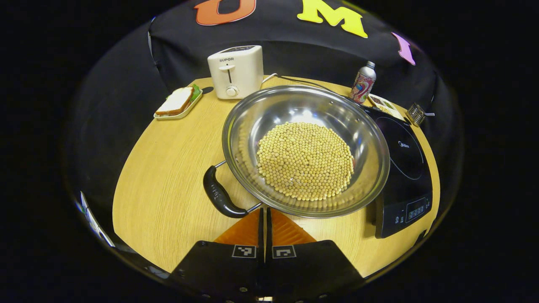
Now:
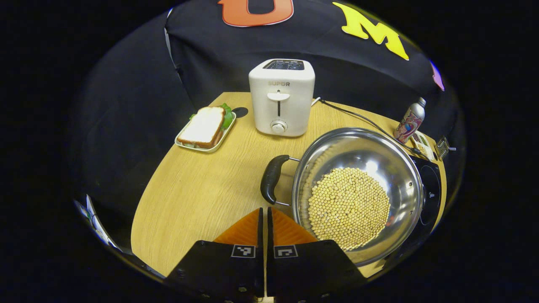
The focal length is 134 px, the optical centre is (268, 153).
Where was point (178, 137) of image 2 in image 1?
[156, 111]
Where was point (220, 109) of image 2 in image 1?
[190, 88]
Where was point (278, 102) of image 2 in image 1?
[228, 72]
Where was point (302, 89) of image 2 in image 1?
[245, 60]
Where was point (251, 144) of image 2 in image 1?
[212, 109]
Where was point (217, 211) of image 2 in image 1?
[181, 157]
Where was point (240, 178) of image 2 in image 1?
[201, 131]
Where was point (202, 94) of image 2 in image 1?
[177, 82]
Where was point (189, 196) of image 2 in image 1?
[161, 151]
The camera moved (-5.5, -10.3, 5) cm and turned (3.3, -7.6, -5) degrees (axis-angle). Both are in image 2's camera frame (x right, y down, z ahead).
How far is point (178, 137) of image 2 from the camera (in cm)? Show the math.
Same point in image 1: (156, 111)
Lens distortion: too large to triangulate
Estimated depth ≈ 26.3 cm
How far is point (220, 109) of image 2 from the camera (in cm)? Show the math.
Same point in image 1: (190, 88)
Lens distortion: too large to triangulate
Estimated depth ≈ 30.7 cm
